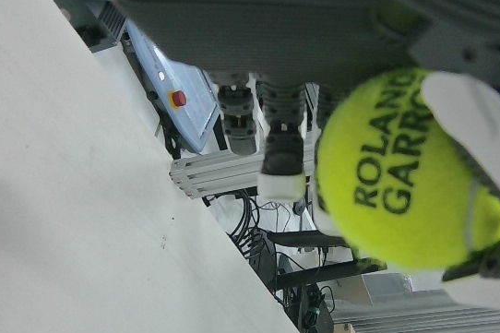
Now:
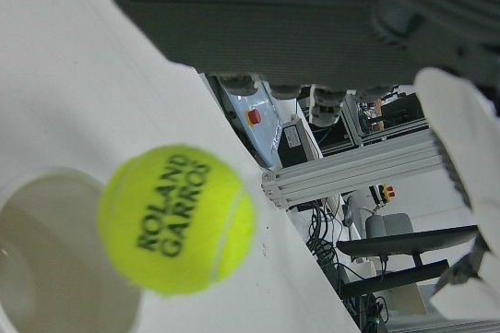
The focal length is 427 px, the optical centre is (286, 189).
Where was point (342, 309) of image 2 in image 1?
[270, 300]
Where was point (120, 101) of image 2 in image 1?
out of view
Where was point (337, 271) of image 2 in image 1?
[275, 261]
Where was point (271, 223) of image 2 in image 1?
[179, 213]
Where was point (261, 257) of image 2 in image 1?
[159, 250]
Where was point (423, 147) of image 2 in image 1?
hidden
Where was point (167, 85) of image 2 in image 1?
[38, 59]
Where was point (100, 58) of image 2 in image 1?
out of view
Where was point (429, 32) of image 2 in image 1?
on the gripper
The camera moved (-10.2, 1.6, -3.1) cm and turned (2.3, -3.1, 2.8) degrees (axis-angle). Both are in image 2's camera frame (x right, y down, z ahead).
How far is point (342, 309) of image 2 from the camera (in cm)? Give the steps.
Match in image 1: (270, 300)
Lens distortion: small
With the camera's turn undone = (270, 300) rotated by (-2.3, 3.1, -2.8) degrees = (299, 319)
Disparity in x = 299 − 342 = -43 px
Pixels from centre = 299 − 286 = 13 px
Depth = (focal length × move right − pixels from centre × move ahead) / disparity = (427 × (-10.2) − 13 × (-3.1)) / (-43) = (-4355.4 − (-40.3)) / (-43) = -4315.1 / (-43) = 100.4 cm
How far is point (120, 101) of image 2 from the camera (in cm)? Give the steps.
Match in image 1: out of view, so can't triangulate
Depth ≈ 40.3 cm
